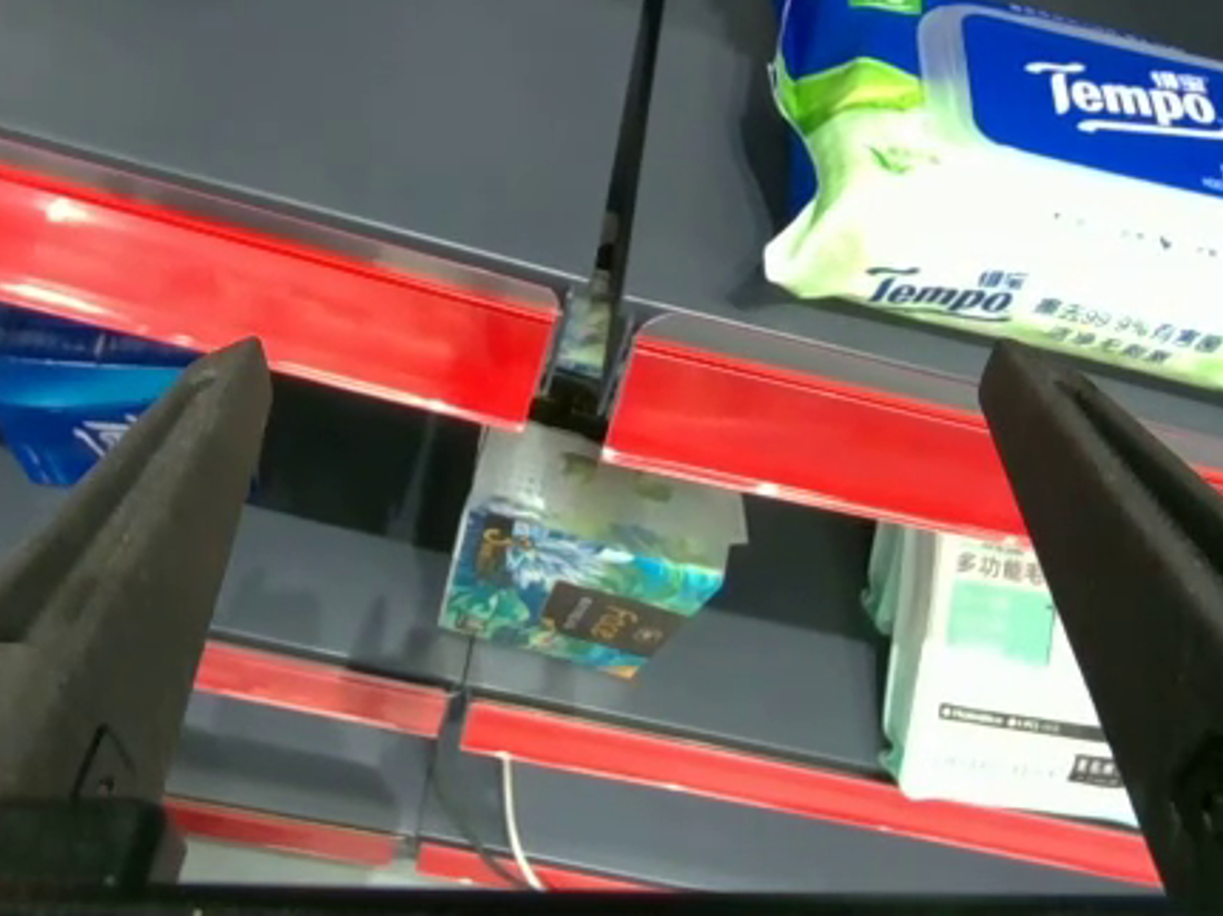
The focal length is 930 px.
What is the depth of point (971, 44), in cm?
27.5
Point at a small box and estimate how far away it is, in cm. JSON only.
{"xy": [593, 541], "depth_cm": 47.2}
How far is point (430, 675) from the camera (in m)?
0.624
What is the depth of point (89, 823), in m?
0.062
